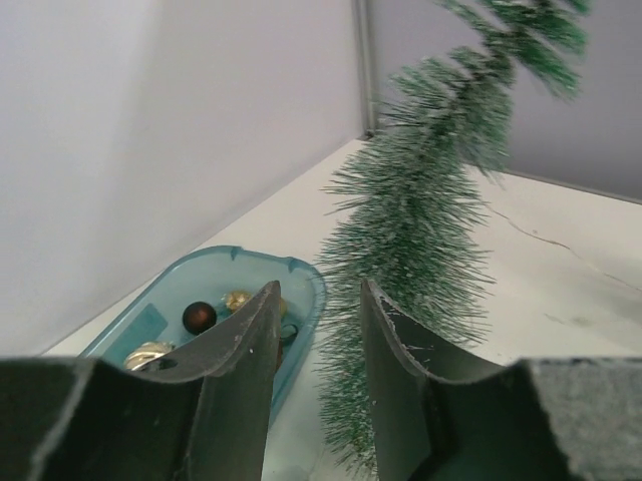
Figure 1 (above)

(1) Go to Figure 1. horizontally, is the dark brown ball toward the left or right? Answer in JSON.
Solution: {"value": "left"}
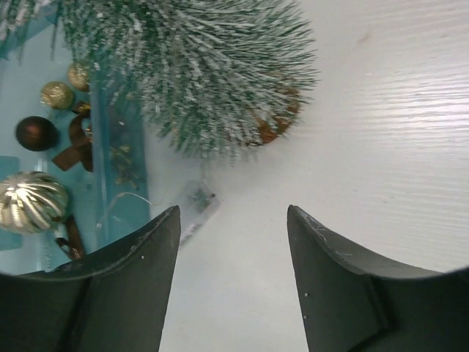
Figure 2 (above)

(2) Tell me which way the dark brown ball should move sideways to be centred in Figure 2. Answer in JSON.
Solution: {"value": "right"}
